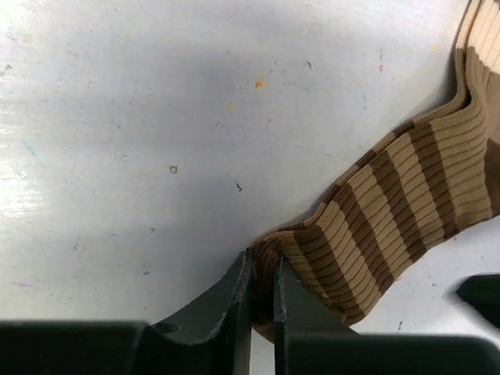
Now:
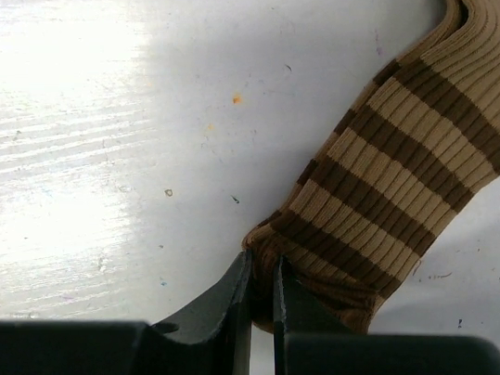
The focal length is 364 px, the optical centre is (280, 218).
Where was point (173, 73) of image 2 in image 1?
[205, 43]
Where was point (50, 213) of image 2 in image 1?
[27, 174]
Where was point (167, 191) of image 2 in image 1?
[172, 168]
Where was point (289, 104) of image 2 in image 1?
[304, 99]
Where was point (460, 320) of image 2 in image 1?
[402, 323]
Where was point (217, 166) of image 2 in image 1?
[228, 149]
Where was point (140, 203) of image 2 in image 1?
[140, 177]
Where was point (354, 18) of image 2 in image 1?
[368, 34]
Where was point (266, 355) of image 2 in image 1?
hidden
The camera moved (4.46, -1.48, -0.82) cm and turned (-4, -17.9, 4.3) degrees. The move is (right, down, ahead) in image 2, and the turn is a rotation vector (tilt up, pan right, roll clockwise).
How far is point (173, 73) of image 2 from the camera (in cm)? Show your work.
Same point in image 1: (205, 43)
Lens distortion: small
Corrected for the turn = (205, 43) rotated by (4, 17.9, -4.3) degrees = (305, 17)
Disparity in x = 305 − 173 = 132 px
Pixels from centre = 305 − 280 = 25 px
Depth = (focal length × move right − pixels from centre × move ahead) / disparity = (364 × 4.46 − 25 × (-0.82)) / 132 = (1623.44 − (-20.5)) / 132 = 1643.94 / 132 = 12.5 cm
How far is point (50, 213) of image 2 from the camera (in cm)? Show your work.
Same point in image 1: (27, 174)
Lens distortion: small
Corrected for the turn = (27, 174) rotated by (4, 17.9, -4.3) degrees = (165, 169)
Disparity in x = 165 − 50 = 115 px
Pixels from centre = 165 − 280 = -115 px
Depth = (focal length × move right − pixels from centre × move ahead) / disparity = (364 × 4.46 − (-115) × (-0.82)) / 115 = (1623.44 − 94.3) / 115 = 1529.14 / 115 = 13.3 cm
